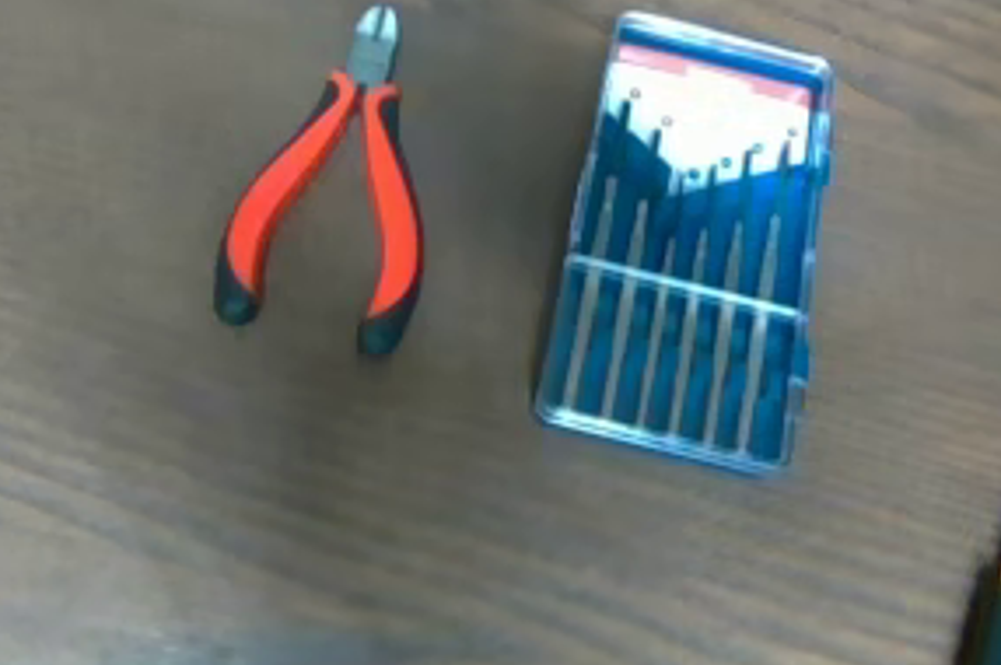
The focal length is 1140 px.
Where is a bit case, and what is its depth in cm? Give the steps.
Location: (691, 243)
Edges: (570, 216), (813, 268)
Size in pixels = sqrt((813 - 570)^2 + (268 - 216)^2) = 249 px
Physical size ≈ 7.2 cm
Distance from the camera = focal length * physical size / size in pixels = 1140 * 7.2 / 249 = 33.0 cm
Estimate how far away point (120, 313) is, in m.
0.316
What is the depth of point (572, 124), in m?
0.353
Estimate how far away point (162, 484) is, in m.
0.299
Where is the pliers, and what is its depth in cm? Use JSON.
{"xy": [393, 215], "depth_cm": 32.7}
